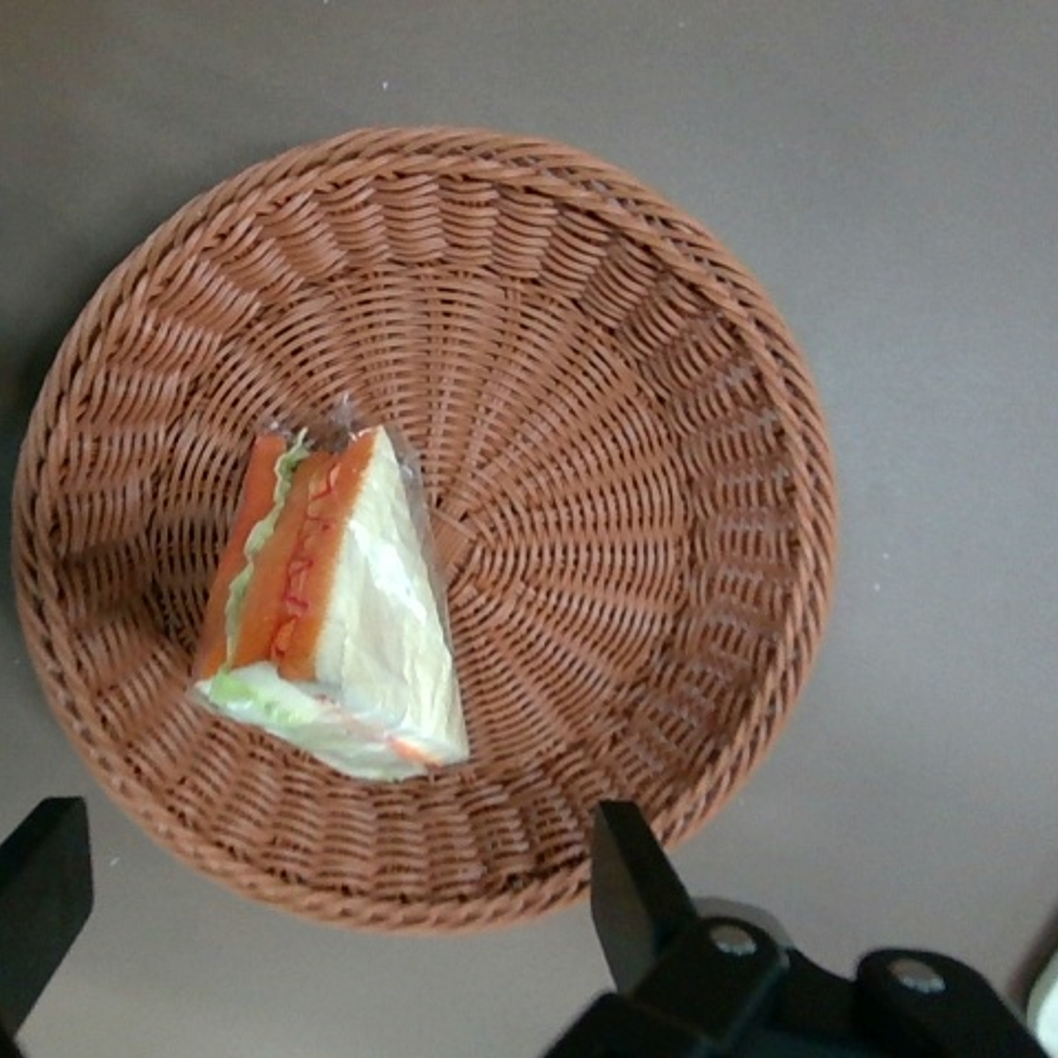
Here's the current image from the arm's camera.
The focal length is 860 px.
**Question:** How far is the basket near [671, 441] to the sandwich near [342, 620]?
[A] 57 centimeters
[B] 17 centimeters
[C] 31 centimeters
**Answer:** B

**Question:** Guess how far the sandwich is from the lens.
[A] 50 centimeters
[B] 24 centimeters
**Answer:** B

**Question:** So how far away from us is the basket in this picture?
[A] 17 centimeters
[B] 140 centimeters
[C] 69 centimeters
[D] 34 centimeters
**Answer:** D

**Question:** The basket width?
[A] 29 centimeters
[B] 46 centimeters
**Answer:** A

